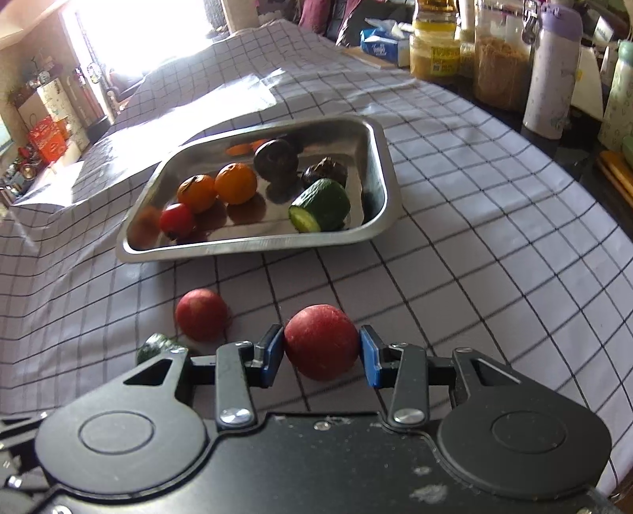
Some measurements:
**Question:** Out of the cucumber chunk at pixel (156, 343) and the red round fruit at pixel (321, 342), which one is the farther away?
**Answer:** The cucumber chunk

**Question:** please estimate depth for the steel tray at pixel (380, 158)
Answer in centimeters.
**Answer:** 23.0 cm

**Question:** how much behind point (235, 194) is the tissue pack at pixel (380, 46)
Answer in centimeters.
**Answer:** 21.6 cm

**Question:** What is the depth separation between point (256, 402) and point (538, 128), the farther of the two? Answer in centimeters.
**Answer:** 12.6 cm

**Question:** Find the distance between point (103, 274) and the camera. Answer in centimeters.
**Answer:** 24.8 cm

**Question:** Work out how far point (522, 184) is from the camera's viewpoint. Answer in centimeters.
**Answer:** 23.7 cm

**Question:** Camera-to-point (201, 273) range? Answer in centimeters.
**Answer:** 22.7 cm

